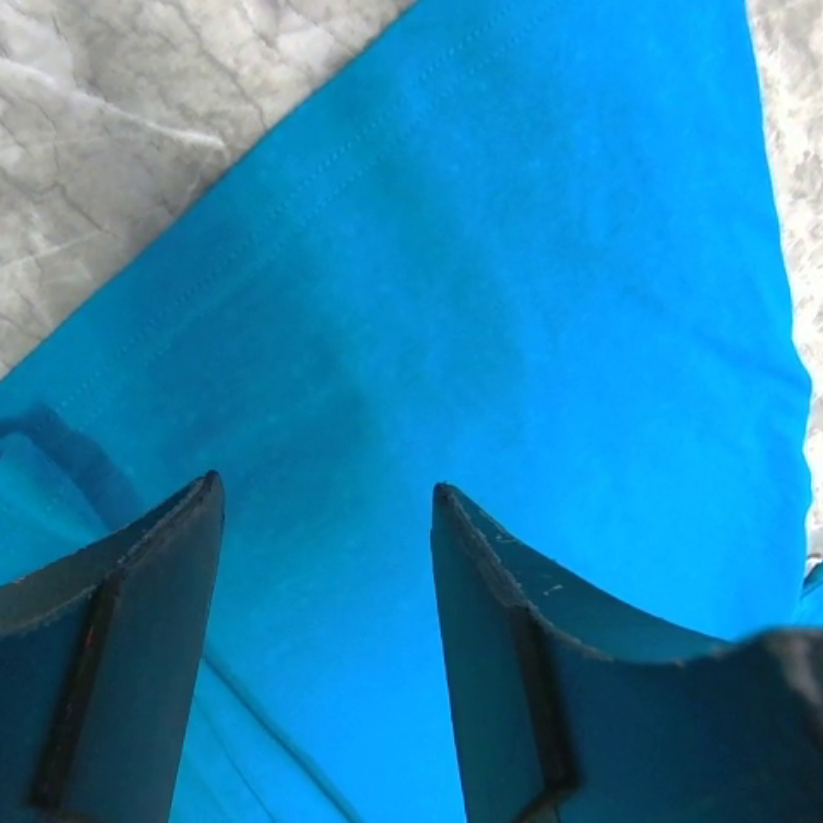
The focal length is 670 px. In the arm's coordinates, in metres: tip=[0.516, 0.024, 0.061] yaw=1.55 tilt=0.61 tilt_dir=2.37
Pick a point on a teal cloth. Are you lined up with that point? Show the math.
Teal cloth: pixel (494, 273)
Going straight down, the gripper lands at: (265, 419)
Error right in the image: about 0.068 m
Error up in the image: about 0.034 m
Image right, in the arm's axes = (cos(yaw), sin(yaw)) = (cos(1.55), sin(1.55)) = (0.021, 1.000)
Image up, in the arm's axes = (-sin(yaw), cos(yaw)) = (-1.000, 0.021)
Move = error right * image right + error up * image up = 0.068 * (0.021, 1.000) + 0.034 * (-1.000, 0.021) = (-0.033, 0.069) m
Goal = tip + move = (0.516, 0.024) + (-0.033, 0.069) = (0.483, 0.093) m
Length of the move = sqrt((-0.033)^2 + 0.069^2) = 0.076 m
Lined up (within 0.02 m)? 0.076 >= 0.02, so no
